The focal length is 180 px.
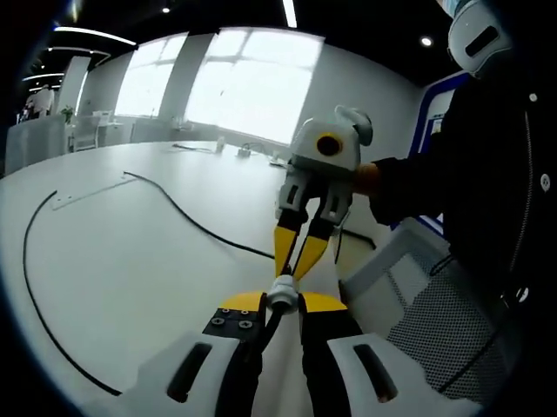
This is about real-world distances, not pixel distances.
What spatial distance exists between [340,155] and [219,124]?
269.5cm

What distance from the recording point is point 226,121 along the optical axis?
235.9 cm

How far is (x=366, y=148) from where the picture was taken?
209.6cm

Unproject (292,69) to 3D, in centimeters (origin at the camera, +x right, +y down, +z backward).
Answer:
(15.1, -192.5, -196.3)

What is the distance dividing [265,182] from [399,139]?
2179mm

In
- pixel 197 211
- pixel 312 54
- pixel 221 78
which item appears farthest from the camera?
pixel 221 78

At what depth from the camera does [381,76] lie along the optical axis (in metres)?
1.73

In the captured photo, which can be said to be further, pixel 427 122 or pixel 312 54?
pixel 312 54

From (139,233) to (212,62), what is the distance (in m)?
3.09

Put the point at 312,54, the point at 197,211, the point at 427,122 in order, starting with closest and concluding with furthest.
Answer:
1. the point at 197,211
2. the point at 427,122
3. the point at 312,54

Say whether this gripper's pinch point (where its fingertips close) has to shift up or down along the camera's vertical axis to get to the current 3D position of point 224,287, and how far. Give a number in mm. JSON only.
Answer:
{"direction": "down", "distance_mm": 42}

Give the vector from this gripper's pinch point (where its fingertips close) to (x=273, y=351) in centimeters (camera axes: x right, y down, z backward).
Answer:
(-1.2, 9.0, -3.6)

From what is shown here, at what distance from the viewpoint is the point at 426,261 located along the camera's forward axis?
18.0 centimetres

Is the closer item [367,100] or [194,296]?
[194,296]

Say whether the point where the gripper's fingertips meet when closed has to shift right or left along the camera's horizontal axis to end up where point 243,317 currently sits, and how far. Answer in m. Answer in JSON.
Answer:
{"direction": "left", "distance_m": 0.023}

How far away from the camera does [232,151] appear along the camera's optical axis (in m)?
1.47

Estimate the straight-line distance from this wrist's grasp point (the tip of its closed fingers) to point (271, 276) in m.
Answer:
0.16

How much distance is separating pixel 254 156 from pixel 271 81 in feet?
4.69

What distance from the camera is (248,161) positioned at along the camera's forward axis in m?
1.19

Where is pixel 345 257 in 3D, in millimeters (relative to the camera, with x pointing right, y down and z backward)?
(695, 515, -1863)

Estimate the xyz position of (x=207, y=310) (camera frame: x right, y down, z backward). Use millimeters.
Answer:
(-85, 115, -175)

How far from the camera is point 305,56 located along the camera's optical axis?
73.32 inches

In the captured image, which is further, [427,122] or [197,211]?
[427,122]

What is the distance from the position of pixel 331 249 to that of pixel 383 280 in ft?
0.56

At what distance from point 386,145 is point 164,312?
2.59 m

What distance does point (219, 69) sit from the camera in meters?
2.09

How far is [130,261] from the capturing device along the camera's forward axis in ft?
0.60
